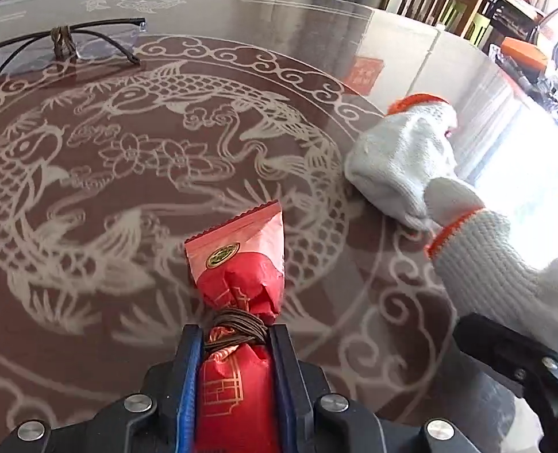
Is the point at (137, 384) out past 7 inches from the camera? Nope.
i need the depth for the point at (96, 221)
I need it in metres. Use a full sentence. From the viewpoint of this photo, the point at (96, 221) is 0.15 metres away.
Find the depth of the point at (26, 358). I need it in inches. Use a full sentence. The range from the camera to the point at (26, 358) is 4 inches.
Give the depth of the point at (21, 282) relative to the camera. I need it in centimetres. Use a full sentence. The camera sees the point at (21, 282) at a depth of 12 centimetres.
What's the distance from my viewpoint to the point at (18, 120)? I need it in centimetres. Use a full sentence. The distance from the camera to the point at (18, 120) is 18 centimetres.
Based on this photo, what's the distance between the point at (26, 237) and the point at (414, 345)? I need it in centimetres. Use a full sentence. In the real scene, the point at (26, 237) and the point at (414, 345) are separated by 19 centimetres, point to point.
